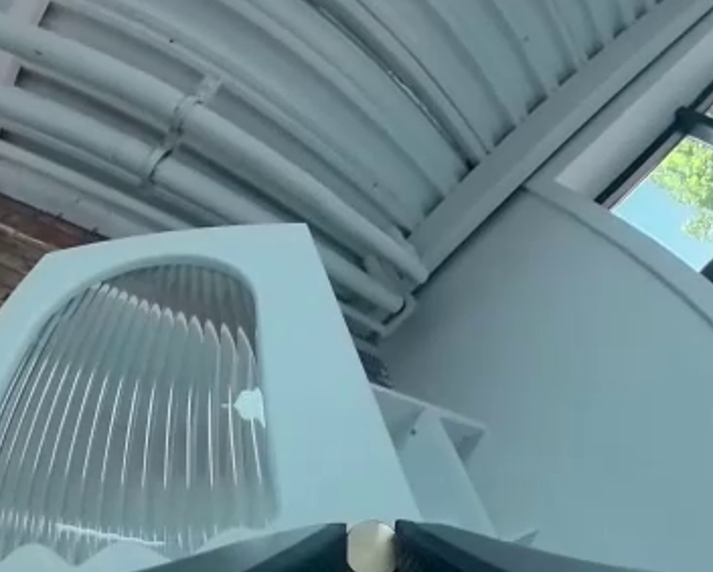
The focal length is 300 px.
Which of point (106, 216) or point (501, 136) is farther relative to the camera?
point (501, 136)

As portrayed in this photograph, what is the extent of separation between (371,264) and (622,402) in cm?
124.9

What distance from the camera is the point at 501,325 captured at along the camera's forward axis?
1.192 metres

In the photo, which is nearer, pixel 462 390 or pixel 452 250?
pixel 462 390

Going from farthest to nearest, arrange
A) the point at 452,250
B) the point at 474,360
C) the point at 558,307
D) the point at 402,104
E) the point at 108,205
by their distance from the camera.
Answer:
the point at 452,250 → the point at 402,104 → the point at 474,360 → the point at 558,307 → the point at 108,205

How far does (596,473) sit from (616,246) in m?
0.838

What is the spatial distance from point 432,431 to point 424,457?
0.208 feet

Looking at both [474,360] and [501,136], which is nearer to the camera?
[474,360]

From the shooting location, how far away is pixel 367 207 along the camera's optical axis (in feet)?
5.349

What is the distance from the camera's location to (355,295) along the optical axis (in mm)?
1381

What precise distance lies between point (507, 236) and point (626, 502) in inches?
46.85

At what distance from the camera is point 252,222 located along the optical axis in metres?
1.029

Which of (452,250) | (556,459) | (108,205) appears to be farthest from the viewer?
(452,250)

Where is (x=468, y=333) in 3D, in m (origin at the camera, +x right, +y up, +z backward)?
(0.494, -0.195, -1.286)

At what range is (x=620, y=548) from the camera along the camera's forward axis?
1.552ft

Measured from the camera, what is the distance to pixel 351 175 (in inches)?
59.10

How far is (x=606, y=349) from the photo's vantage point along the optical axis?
0.839 meters

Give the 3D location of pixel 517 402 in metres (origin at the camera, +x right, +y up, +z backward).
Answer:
(0.595, -0.401, -0.973)

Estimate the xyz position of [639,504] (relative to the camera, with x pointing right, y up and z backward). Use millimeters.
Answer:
(820, -557, -517)

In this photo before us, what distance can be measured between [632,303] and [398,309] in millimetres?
936

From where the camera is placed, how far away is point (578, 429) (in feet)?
2.530

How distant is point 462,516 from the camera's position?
0.450 metres

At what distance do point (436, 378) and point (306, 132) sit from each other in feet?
4.018
